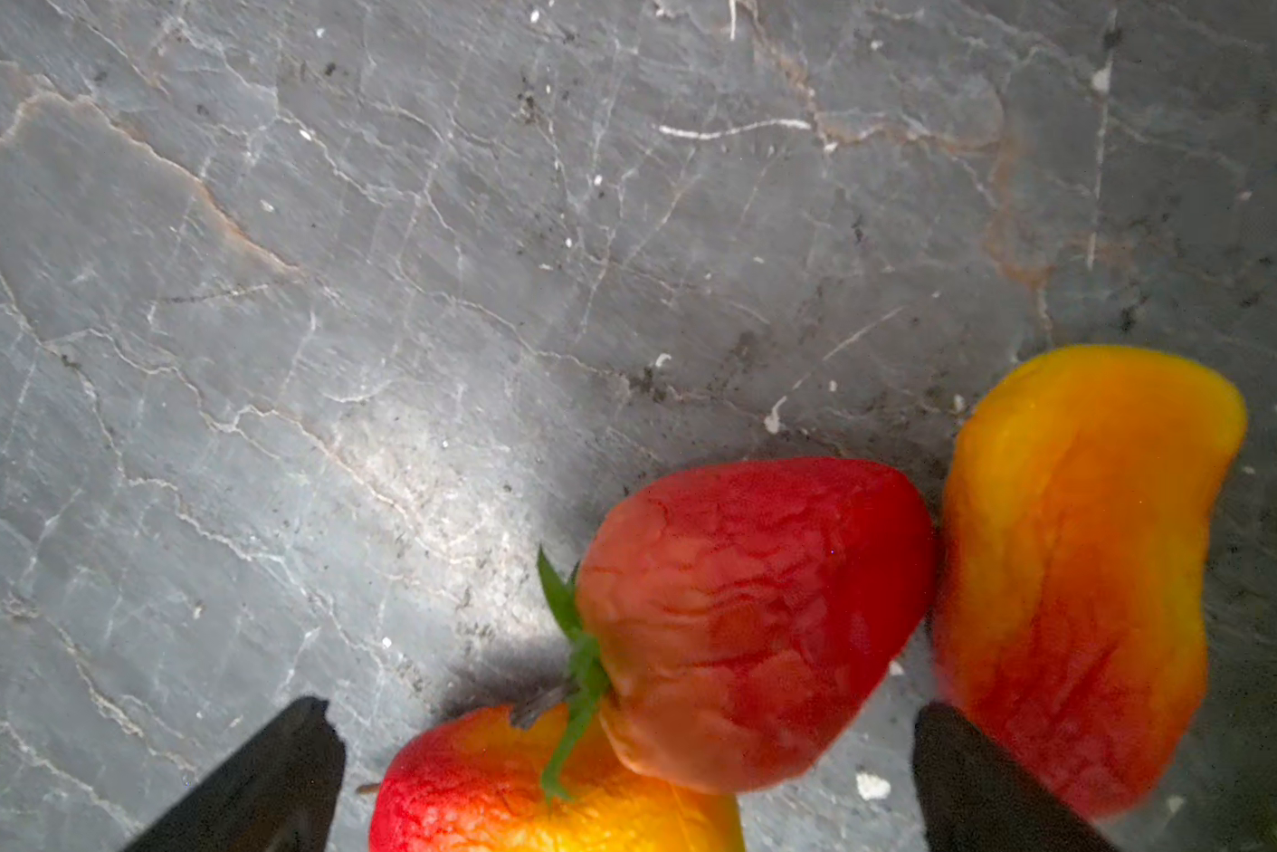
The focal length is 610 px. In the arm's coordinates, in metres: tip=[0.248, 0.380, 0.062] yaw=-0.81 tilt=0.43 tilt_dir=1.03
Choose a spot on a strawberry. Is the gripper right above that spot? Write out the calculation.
Strawberry: at (753, 627)
Going straight down, the gripper lands at: (634, 683)
Offset right in the image ≈ 0.020 m
Offset up in the image ≈ 0.010 m
Image right, in the arm's axes = (cos(yaw), sin(yaw)) = (cos(-0.81), sin(-0.81)) = (0.689, -0.724)
Image up, in the arm's axes = (-sin(yaw), cos(yaw)) = (0.724, 0.689)
Move = offset right × image right + offset up × image up = 0.020 × (0.689, -0.724) + 0.010 × (0.724, 0.689) = (0.021, -0.008) m
Goal = tip + move = (0.248, 0.380) + (0.021, -0.008) = (0.269, 0.372) m
Distance to move = √(0.021² + (-0.008)²) = 0.022 m
Lined up (within 0.02 m)? 0.022 ≥ 0.02, so no
